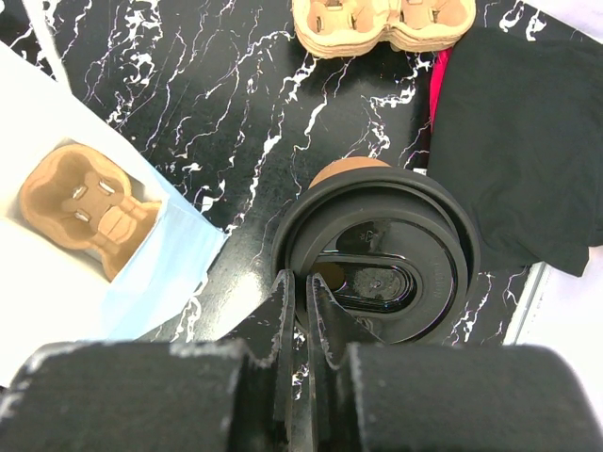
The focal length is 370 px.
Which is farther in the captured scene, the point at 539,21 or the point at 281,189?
the point at 539,21

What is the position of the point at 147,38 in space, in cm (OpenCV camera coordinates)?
(-20.1, -24.4, 46.5)

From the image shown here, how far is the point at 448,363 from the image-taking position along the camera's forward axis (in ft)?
0.11

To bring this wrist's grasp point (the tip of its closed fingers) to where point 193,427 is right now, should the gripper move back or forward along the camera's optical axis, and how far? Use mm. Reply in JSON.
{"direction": "back", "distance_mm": 113}

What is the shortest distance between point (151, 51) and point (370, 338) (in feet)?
1.65

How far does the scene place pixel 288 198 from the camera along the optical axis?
468 mm

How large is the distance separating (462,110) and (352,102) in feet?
0.45

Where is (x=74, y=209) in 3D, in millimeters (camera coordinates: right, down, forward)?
(-266, -24, 422)

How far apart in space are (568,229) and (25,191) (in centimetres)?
62.6

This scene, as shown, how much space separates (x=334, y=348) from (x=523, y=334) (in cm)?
51.2

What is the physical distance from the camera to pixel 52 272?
435mm

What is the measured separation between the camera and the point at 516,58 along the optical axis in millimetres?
440

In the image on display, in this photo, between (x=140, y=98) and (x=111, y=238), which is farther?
(x=140, y=98)

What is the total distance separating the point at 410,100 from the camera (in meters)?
0.49

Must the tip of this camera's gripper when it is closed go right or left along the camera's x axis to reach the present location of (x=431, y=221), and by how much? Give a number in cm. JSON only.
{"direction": "right", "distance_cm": 4.8}

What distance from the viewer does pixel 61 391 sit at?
0.103 ft

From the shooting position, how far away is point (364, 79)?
48.8 centimetres

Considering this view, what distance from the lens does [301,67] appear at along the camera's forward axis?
0.48m

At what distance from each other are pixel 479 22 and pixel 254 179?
383 mm

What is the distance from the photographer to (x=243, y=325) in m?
0.09

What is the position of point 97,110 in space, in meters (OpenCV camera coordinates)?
(-0.257, -0.148, 0.453)

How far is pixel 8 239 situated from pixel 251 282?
0.957 feet

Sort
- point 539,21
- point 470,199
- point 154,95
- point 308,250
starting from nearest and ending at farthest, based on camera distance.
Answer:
point 308,250, point 470,199, point 154,95, point 539,21

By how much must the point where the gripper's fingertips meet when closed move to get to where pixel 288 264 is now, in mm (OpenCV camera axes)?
(-5, -5, 4)

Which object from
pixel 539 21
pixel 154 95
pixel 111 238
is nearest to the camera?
pixel 111 238

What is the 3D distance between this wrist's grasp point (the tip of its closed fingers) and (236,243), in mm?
320
